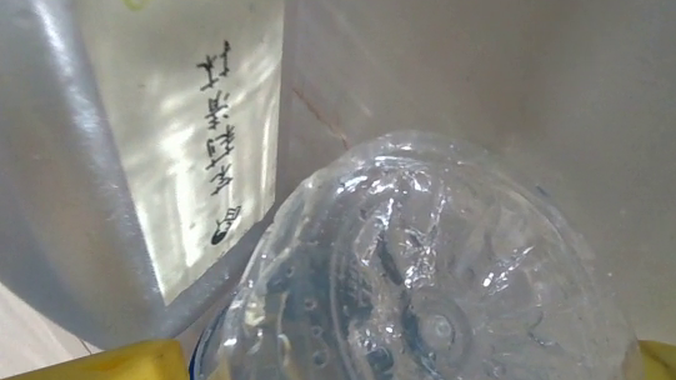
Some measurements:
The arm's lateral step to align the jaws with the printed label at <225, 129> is 0.027 m to the left.
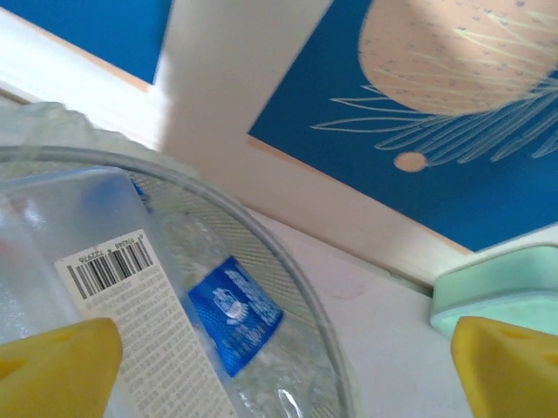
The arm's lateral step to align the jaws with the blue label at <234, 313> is 0.022 m to the left.
